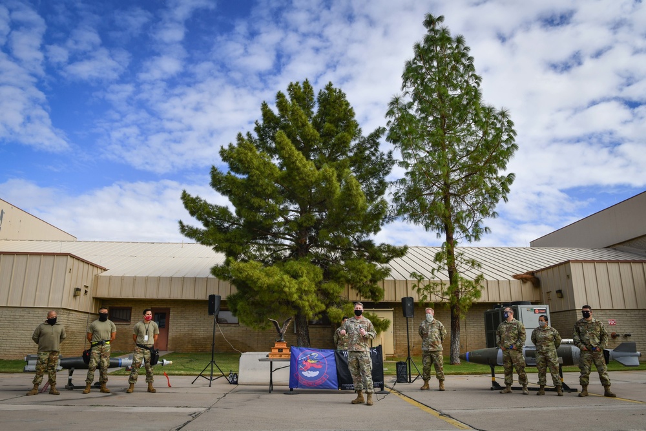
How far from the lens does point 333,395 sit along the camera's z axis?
11.3 metres

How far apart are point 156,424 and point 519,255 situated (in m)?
27.2

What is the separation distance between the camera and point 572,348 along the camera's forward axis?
1272cm

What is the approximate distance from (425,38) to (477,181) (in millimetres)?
6867

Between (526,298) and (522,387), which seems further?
(526,298)

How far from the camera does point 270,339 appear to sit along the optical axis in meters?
23.5

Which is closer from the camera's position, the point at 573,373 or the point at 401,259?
the point at 573,373

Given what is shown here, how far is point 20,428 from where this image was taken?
6738 millimetres

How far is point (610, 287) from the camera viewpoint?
20906 mm

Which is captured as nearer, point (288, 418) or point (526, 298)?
point (288, 418)

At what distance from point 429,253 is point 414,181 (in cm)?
1057

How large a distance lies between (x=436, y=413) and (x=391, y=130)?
1496 cm

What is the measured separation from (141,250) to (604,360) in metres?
25.8

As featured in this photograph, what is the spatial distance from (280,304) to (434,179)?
8.17m

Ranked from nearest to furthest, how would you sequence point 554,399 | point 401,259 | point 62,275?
point 554,399 < point 62,275 < point 401,259

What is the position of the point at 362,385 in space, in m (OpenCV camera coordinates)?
(0.78, 3.41, 9.91)

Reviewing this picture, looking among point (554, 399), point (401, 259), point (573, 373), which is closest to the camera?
point (554, 399)

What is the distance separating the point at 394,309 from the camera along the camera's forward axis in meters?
24.0

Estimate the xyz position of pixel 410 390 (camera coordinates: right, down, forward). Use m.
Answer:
(2.14, 4.28, 12.06)

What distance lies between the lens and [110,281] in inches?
908

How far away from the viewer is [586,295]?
2056 centimetres

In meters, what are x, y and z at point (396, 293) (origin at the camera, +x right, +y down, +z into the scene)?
(3.47, 3.67, 23.16)

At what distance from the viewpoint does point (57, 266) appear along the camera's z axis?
20.5 meters
